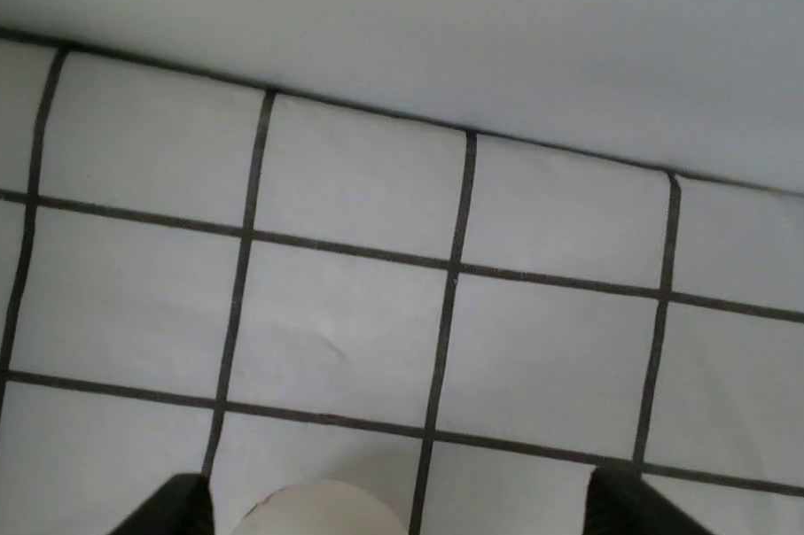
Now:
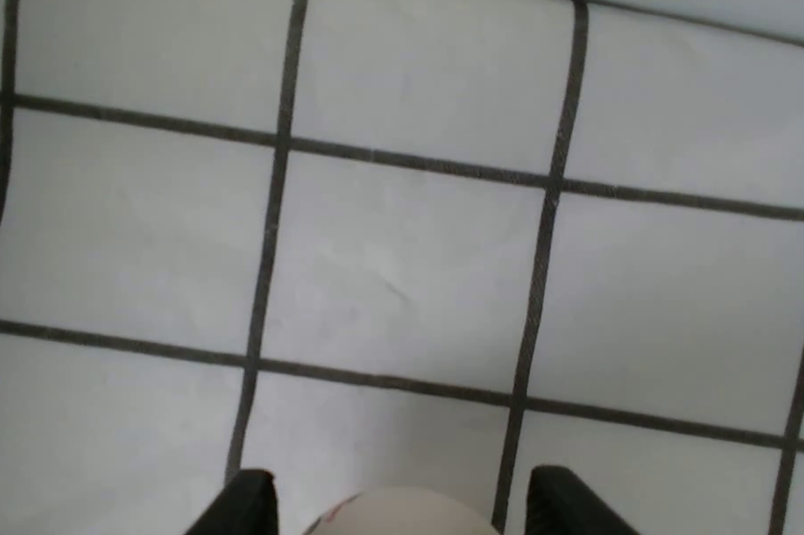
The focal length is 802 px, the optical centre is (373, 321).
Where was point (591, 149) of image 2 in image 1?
[482, 241]
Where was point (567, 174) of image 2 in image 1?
[463, 260]
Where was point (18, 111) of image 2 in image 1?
[40, 209]
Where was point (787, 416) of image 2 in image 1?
[634, 445]
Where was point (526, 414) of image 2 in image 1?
[435, 444]
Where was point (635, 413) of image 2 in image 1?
[518, 442]
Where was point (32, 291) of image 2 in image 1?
[45, 349]
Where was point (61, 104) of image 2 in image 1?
[74, 204]
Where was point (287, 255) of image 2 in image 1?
[249, 320]
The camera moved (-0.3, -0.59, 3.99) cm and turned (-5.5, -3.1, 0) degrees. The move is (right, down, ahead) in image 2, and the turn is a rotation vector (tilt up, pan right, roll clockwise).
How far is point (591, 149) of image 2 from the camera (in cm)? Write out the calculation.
In image 1: (482, 241)
Lens distortion: small
Corrected for the turn = (482, 241) rotated by (5.5, 3.1, 0) degrees = (529, 161)
Parallax in x = 529 − 591 = -62 px
Pixels from centre = 529 − 373 = 156 px
Depth = (focal length × move right − pixels from centre × move ahead) ÷ parallax = (802 × (-0.3) − 156 × 3.99) ÷ (-62) = (-240.6 − 622.44) ÷ (-62) = -863.04 ÷ (-62) = 13.9 cm
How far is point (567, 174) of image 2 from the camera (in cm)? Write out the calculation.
In image 1: (463, 260)
Lens distortion: small
Corrected for the turn = (463, 260) rotated by (5.5, 3.1, 0) degrees = (509, 181)
Parallax in x = 509 − 567 = -58 px
Pixels from centre = 509 − 373 = 136 px
Depth = (focal length × move right − pixels from centre × move ahead) ÷ parallax = (802 × (-0.3) − 136 × 3.99) ÷ (-58) = (-240.6 − 542.64) ÷ (-58) = -783.24 ÷ (-58) = 13.5 cm
